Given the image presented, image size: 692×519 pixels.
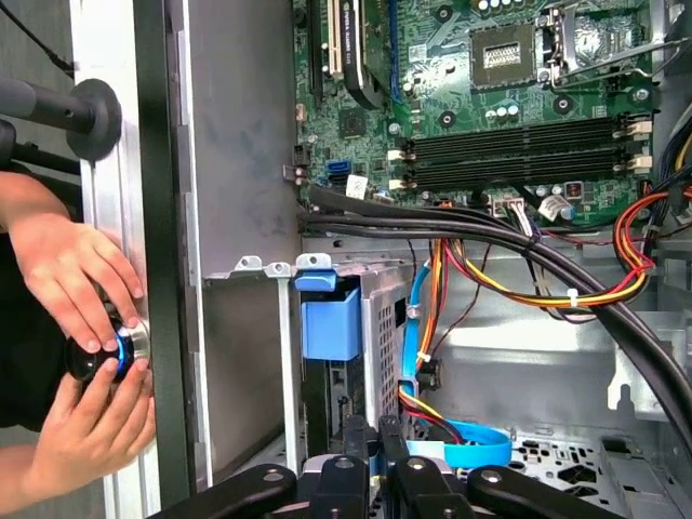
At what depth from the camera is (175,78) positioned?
20.0 centimetres

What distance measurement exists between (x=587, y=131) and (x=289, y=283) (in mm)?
216

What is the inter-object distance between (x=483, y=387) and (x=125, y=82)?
44.4 cm

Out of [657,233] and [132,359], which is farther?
[132,359]

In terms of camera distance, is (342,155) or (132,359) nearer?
(342,155)

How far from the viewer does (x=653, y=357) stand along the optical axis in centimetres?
18.5

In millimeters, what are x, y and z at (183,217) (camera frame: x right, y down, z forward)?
(-77, -22, 203)

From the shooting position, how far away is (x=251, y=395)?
0.278 meters

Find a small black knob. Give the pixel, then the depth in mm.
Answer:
[103, 357], 405 mm

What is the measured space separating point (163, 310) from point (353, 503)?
5.67 inches

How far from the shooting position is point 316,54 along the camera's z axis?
0.332m

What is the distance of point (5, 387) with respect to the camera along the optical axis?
508mm

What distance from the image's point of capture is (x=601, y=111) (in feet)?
0.887

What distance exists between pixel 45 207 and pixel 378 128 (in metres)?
0.382

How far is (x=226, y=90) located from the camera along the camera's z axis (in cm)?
26.8

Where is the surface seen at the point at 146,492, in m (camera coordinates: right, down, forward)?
(-0.209, 0.238, 0.442)

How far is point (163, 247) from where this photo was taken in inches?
7.91

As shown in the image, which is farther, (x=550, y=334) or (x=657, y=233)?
(x=550, y=334)

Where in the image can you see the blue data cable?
[490,456]
